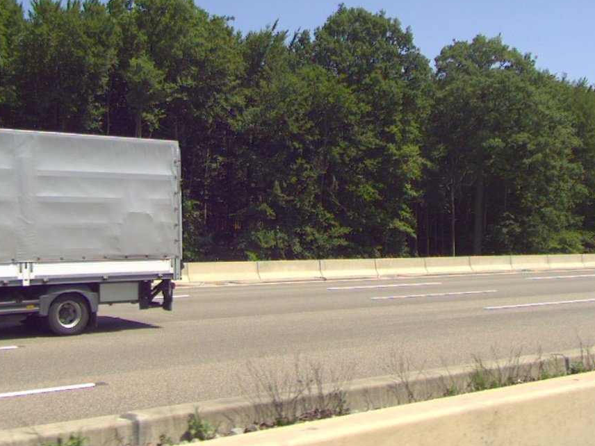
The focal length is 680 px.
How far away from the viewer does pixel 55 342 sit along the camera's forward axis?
1025cm

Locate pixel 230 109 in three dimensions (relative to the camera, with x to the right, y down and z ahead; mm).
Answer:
(-6981, -11288, 70464)

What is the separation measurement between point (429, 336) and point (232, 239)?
14.6 ft

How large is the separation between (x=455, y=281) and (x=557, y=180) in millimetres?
50350

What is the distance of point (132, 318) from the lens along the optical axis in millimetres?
12837

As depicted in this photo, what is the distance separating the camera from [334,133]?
2531 inches

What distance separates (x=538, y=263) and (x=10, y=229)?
116ft

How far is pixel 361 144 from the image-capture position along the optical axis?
66809mm

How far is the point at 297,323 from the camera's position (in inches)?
532

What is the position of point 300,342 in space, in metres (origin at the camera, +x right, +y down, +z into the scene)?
(0.02, 1.81, 11.01)

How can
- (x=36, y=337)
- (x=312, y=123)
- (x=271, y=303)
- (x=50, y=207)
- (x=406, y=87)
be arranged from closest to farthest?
1. (x=36, y=337)
2. (x=50, y=207)
3. (x=271, y=303)
4. (x=312, y=123)
5. (x=406, y=87)

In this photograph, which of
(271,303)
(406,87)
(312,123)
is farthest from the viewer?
(406,87)

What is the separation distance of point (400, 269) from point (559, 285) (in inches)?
432

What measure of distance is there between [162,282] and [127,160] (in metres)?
2.43

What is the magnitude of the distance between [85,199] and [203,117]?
53193mm

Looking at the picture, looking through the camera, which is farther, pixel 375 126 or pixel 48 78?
pixel 375 126

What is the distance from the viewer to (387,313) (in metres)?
15.3

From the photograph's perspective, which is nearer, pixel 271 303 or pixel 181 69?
pixel 271 303

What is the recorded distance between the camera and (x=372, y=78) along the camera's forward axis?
65.6m

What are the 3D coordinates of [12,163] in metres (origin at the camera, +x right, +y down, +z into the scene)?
(-4.89, -0.99, 11.17)

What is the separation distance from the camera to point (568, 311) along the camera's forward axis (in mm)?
16195

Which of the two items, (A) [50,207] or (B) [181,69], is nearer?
(A) [50,207]

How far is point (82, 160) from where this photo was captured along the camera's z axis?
39.6ft
